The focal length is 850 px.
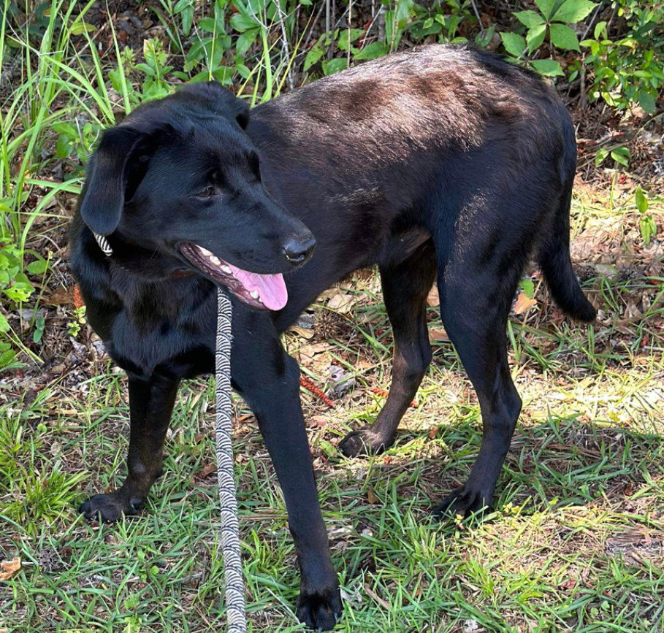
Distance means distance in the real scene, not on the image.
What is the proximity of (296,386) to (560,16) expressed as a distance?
211 centimetres

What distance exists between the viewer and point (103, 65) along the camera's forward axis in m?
4.52

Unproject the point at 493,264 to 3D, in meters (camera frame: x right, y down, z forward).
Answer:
(0.49, -0.16, 2.59)

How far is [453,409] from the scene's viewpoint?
3203 millimetres

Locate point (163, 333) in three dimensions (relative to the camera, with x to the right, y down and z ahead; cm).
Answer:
(-44, 4, 224)

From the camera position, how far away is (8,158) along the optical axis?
3.39 m

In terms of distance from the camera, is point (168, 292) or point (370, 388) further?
point (370, 388)

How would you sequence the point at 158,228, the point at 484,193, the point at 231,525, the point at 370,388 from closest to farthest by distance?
the point at 231,525
the point at 158,228
the point at 484,193
the point at 370,388

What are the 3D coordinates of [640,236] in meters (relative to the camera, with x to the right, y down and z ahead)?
(1.37, -0.35, 3.78)

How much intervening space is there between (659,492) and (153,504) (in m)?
1.64

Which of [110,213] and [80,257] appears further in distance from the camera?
[80,257]

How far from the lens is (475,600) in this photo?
239 cm

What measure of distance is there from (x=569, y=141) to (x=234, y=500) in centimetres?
162

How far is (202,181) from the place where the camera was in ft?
6.79

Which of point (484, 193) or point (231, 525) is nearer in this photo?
point (231, 525)

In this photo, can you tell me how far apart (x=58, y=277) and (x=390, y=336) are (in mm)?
1421

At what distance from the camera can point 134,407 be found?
2.62 metres

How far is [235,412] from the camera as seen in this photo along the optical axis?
3.23 m

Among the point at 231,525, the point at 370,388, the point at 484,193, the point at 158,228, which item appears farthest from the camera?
the point at 370,388

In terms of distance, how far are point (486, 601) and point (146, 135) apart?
155 centimetres

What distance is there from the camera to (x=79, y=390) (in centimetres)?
329

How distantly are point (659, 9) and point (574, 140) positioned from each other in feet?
4.53

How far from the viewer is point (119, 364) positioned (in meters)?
2.37
